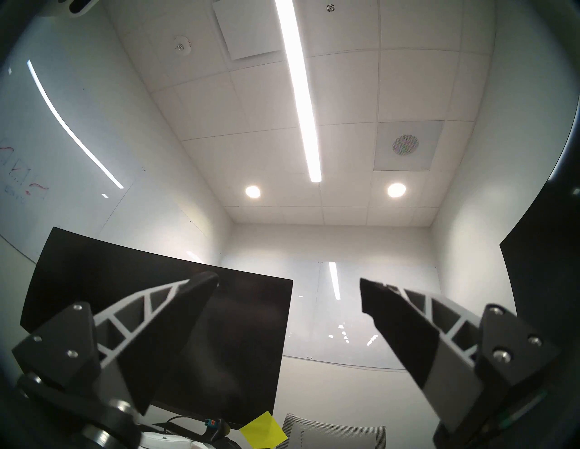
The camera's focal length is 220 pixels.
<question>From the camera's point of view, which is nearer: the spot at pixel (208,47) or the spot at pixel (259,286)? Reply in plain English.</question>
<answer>It looks like the spot at pixel (259,286) is nearer.</answer>
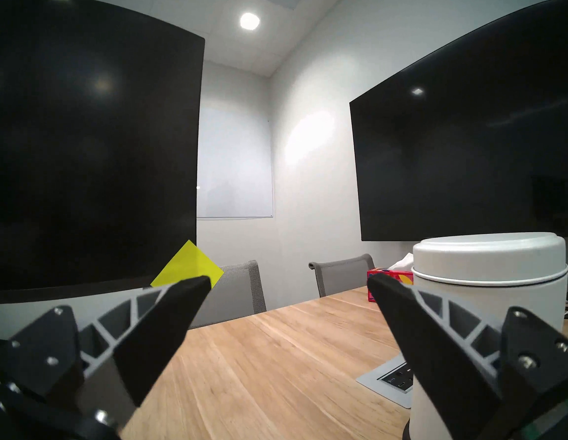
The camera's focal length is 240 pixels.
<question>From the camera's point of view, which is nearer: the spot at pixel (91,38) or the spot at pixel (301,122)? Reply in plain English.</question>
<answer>It looks like the spot at pixel (91,38) is nearer.</answer>
